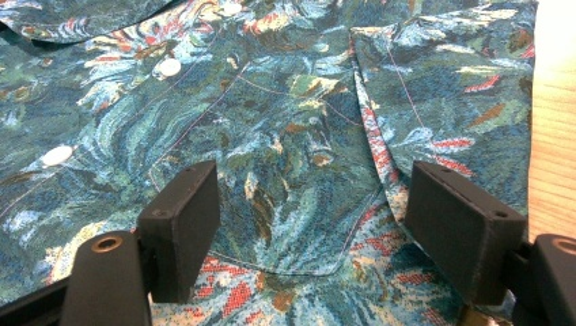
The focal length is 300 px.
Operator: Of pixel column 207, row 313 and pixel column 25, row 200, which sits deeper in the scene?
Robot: pixel column 25, row 200
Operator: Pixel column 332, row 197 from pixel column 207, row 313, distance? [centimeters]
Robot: 6
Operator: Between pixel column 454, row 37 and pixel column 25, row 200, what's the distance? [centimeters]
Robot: 22
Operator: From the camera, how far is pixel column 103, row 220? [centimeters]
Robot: 12
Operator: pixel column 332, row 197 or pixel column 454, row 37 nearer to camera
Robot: pixel column 332, row 197
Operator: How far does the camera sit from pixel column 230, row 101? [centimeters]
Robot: 16
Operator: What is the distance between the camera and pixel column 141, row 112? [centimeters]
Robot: 16
